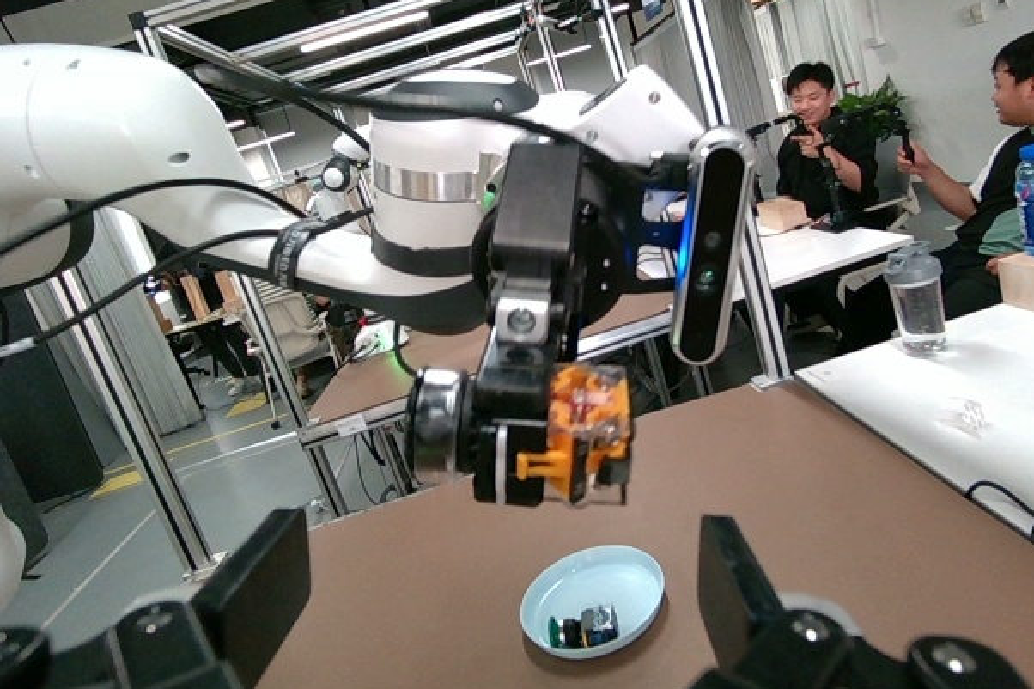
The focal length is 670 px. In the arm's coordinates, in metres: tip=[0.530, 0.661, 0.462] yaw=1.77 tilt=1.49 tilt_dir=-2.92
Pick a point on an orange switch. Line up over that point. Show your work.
Orange switch: pixel (572, 430)
Spot straight below the gripper: below the image
Offset right in the image ≈ 0.012 m
Offset up in the image ≈ 0.111 m
Image right, in the arm's axes = (cos(yaw), sin(yaw)) = (cos(1.77), sin(1.77)) = (-0.198, 0.980)
Image up, in the arm's axes = (-sin(yaw), cos(yaw)) = (-0.980, -0.198)
Move = offset right × image right + offset up × image up = 0.012 × (-0.198, 0.980) + 0.111 × (-0.980, -0.198) = (-0.111, -0.010) m
New position = tip + move = (0.530, 0.661) + (-0.111, -0.010) = (0.419, 0.651) m
Length of the move = √((-0.111)² + (-0.010)²) = 0.111 m
Already lined up (within 0.02 m)? 0.111 ≥ 0.02, so no
